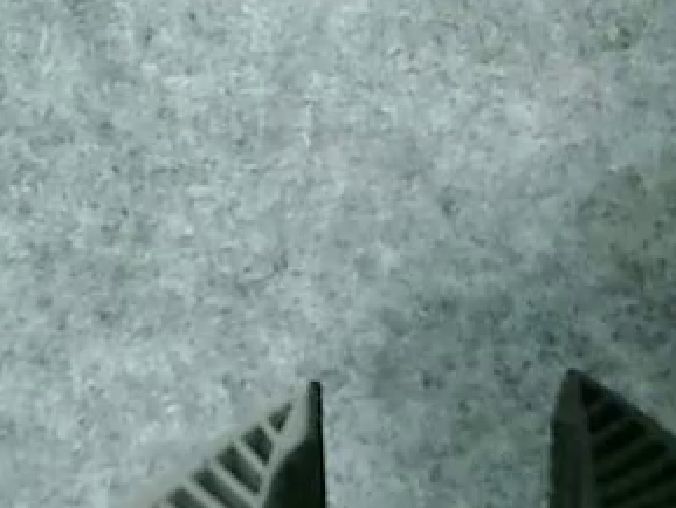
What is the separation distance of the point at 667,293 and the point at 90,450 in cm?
8.2

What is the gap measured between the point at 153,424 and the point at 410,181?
0.162ft

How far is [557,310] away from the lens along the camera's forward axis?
14.1 centimetres

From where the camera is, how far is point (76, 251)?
15.0 centimetres

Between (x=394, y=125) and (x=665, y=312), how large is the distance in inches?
1.73

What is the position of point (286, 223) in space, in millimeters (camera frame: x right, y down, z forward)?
(-7, -4, 146)

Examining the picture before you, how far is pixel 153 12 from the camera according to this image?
0.146 meters

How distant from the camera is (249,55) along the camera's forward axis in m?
0.144

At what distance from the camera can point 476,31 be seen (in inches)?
5.50

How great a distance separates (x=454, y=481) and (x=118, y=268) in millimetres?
55

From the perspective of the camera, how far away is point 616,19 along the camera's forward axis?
137 mm

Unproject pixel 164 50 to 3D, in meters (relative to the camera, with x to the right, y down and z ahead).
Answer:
(-0.023, -0.028, 0.146)

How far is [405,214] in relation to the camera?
143 mm

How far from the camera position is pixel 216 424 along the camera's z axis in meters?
0.149

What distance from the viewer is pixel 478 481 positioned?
14.5 cm

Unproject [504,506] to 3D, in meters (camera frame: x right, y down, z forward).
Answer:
(0.023, 0.034, 0.145)
